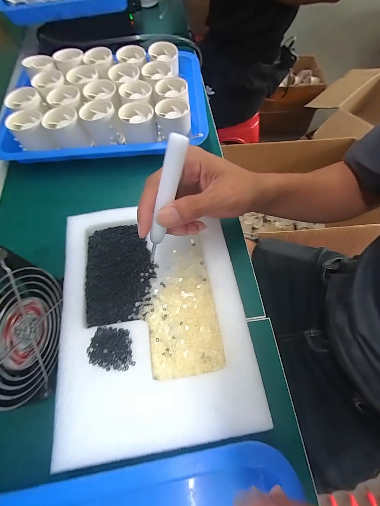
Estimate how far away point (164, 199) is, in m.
0.196
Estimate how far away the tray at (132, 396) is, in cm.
24.4
